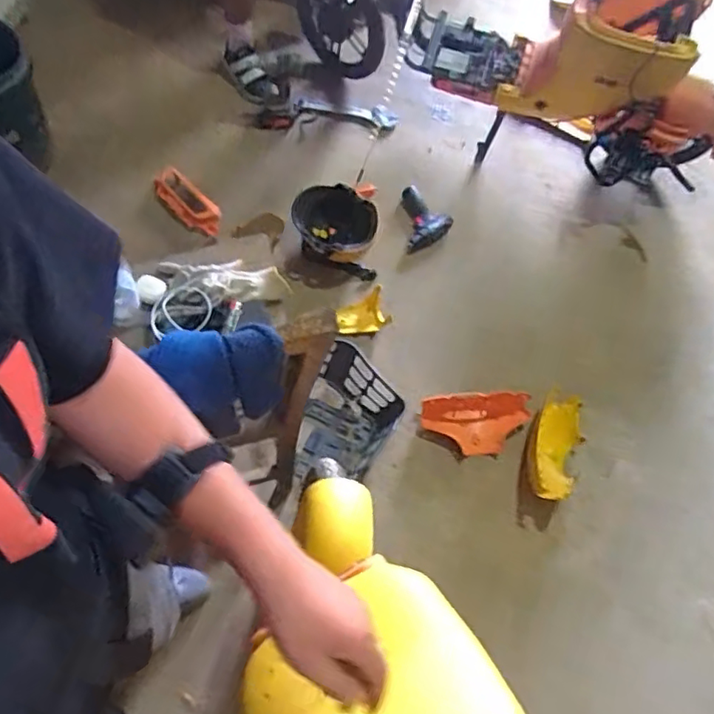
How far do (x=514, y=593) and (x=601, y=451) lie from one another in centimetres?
44.2

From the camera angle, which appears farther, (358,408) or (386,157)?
(386,157)

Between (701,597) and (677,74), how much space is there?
1395 mm

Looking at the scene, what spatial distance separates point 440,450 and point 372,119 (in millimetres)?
1200

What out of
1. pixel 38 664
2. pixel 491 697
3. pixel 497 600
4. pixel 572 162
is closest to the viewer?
pixel 38 664

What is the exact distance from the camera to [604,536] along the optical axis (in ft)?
5.06

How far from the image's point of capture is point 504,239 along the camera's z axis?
5.972 ft

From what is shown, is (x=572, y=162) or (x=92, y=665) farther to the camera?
(x=572, y=162)

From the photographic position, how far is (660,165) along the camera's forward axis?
1.87 m

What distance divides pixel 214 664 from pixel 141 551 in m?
1.01

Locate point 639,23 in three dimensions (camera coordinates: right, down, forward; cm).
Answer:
(84.6, -99.9, 175.2)

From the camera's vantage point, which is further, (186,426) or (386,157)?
(386,157)

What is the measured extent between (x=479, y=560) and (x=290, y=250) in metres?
1.03

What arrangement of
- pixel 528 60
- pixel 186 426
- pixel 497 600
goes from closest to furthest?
pixel 186 426 < pixel 497 600 < pixel 528 60

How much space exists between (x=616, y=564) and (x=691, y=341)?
2.350 ft

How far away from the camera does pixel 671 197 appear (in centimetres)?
188.9

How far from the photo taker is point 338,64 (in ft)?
6.61

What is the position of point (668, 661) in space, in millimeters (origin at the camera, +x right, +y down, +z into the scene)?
(771, 753, 1449)

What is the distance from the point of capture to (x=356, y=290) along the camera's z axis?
1727 mm

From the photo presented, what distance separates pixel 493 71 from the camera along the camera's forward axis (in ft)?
6.03

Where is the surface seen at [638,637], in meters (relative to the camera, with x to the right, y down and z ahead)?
(0.700, 0.697, 1.454)

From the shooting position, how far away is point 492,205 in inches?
81.87

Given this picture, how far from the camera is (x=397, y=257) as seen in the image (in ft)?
6.04
